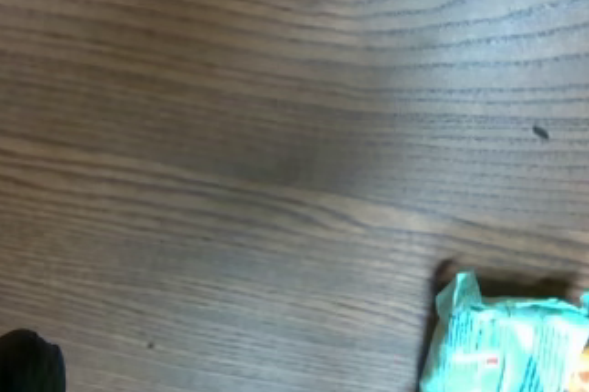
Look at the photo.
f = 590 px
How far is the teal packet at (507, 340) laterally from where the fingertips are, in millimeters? right by 78 millimeters
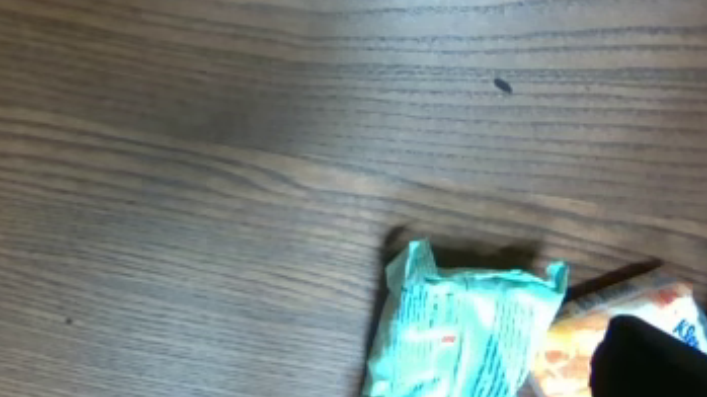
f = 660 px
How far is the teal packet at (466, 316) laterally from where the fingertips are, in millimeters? right by 79 millimeters
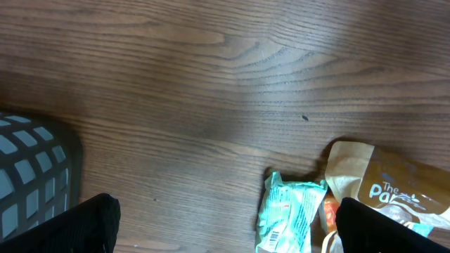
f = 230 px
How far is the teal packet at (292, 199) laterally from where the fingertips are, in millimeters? right by 78 millimeters
